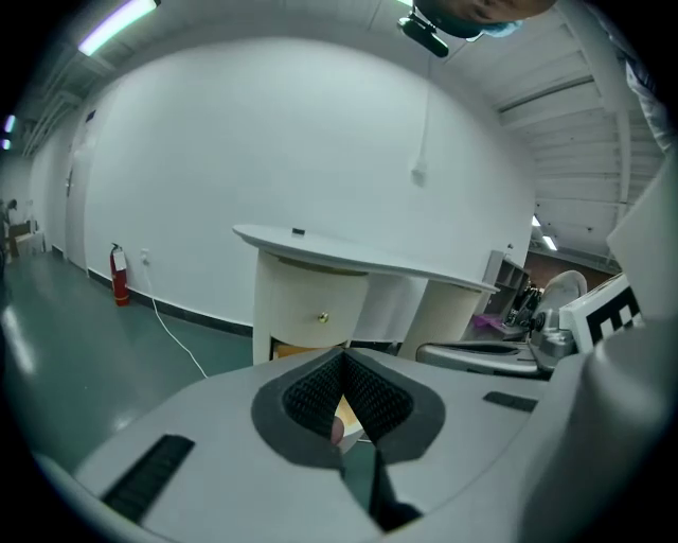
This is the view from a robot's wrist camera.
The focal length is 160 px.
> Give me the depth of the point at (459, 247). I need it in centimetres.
106.8 cm
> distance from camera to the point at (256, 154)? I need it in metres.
0.698 m
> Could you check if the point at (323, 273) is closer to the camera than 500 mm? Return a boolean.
true
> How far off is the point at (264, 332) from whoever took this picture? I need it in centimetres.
42.8 cm
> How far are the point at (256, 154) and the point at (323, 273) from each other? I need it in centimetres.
82.6 cm
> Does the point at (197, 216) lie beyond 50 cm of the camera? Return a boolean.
true
